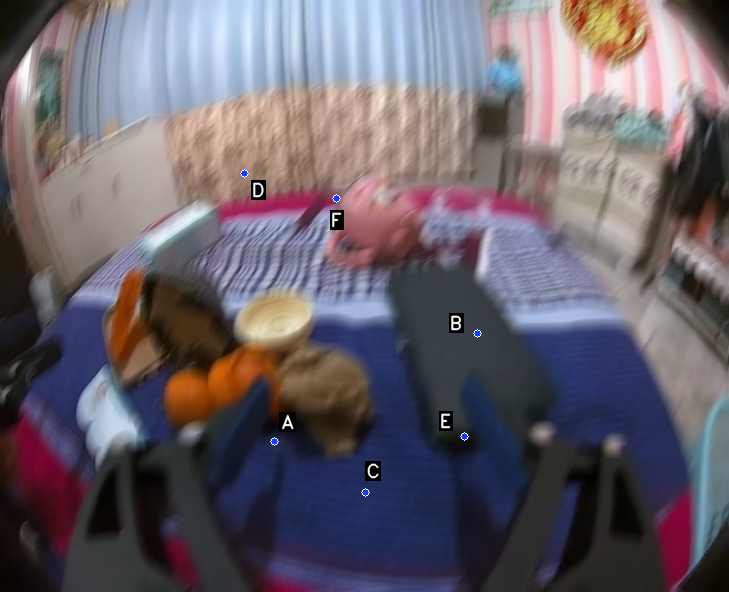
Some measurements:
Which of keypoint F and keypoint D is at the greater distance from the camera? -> keypoint D
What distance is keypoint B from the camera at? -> roughly 0.176 metres
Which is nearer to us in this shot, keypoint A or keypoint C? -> keypoint C
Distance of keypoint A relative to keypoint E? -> roughly 0.103 metres
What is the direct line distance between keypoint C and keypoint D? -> roughly 2.353 metres
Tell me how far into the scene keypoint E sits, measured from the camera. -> roughly 0.126 metres
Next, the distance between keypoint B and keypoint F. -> roughly 0.295 metres
